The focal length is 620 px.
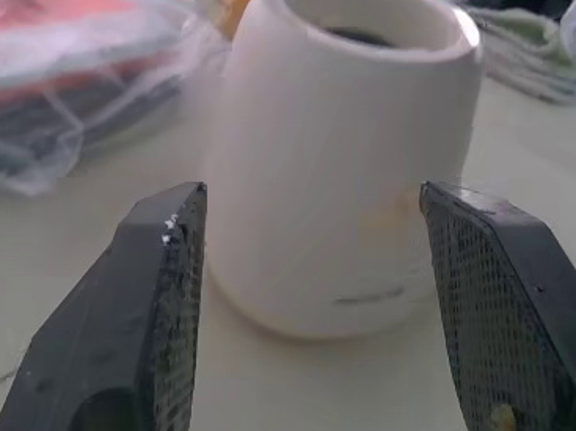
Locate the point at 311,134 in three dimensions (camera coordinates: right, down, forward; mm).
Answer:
(9, -34, 257)

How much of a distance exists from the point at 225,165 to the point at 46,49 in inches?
6.67

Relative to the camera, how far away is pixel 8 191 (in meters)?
0.373

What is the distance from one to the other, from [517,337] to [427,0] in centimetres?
26.0

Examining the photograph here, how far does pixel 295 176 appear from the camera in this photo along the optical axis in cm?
26.7

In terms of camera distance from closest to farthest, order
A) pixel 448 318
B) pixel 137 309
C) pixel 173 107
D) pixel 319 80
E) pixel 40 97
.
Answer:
pixel 137 309 < pixel 448 318 < pixel 319 80 < pixel 40 97 < pixel 173 107

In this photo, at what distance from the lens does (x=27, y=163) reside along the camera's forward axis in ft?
1.100

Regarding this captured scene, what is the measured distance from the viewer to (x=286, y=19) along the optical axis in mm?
252

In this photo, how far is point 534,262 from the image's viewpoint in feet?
0.239

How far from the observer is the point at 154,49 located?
42.2cm

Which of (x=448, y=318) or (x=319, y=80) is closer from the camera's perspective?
(x=448, y=318)

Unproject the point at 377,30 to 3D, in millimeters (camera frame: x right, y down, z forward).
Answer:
(44, -93, 305)

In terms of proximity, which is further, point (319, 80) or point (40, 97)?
point (40, 97)

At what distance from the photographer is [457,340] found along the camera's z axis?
0.090 metres

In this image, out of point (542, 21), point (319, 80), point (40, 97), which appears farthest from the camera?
point (542, 21)

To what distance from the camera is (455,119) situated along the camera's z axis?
0.891 ft

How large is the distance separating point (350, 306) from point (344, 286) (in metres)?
0.013

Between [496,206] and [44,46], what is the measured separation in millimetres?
360

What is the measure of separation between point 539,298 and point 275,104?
20.1 centimetres

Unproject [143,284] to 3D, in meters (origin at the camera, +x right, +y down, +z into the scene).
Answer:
(-0.016, 0.008, 0.069)

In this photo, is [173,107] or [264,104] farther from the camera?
[173,107]

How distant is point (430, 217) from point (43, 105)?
0.311 metres

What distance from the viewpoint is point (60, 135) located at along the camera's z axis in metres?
0.347
